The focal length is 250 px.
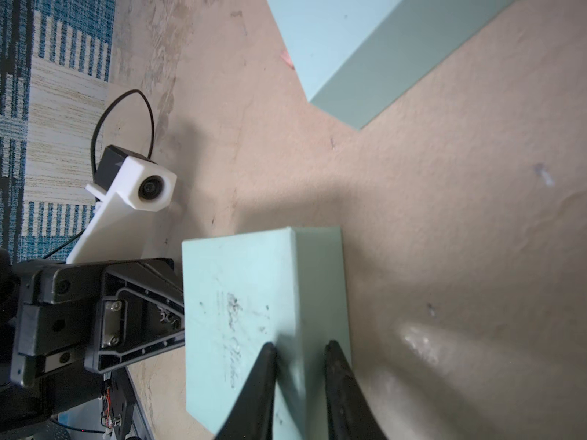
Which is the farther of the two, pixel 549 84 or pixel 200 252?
pixel 200 252

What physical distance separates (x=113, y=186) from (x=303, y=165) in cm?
14.7

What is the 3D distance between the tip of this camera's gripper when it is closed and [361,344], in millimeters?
31

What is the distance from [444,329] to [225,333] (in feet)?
0.317

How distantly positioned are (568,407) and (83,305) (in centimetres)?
24.2

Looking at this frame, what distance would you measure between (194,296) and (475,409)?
0.137 metres

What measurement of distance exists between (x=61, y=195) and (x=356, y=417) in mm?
708

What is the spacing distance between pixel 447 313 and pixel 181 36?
1.023ft

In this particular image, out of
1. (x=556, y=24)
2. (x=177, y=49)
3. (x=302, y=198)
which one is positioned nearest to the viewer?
(x=556, y=24)

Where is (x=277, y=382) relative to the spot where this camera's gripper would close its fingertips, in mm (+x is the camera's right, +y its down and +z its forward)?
(-10, 9, 1)

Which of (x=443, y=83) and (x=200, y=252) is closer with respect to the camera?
(x=443, y=83)

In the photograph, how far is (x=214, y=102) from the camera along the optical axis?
0.204 metres

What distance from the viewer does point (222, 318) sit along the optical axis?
4.92 inches

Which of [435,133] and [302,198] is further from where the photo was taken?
[302,198]

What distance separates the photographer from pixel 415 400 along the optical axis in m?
0.095

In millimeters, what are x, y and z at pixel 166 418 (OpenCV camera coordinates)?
(-127, 186, 253)

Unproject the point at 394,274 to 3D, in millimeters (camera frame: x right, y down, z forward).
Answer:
(42, 21, 101)

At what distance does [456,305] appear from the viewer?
0.283ft

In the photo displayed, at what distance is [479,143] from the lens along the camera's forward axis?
0.083 metres

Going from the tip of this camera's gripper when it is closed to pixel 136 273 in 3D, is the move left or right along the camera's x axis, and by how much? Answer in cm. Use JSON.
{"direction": "left", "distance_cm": 11.3}

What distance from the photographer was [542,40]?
0.237 ft

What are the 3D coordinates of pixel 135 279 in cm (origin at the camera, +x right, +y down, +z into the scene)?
(-10.8, 3.8, 17.2)

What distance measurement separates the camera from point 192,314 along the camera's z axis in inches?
5.78

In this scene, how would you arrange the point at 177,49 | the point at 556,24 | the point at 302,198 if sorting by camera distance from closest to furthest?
the point at 556,24 → the point at 302,198 → the point at 177,49

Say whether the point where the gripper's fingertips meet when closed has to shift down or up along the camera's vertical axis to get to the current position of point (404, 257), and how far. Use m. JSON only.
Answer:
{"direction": "up", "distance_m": 0.036}

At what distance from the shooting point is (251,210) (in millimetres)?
167

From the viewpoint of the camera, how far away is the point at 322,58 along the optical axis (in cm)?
8.3
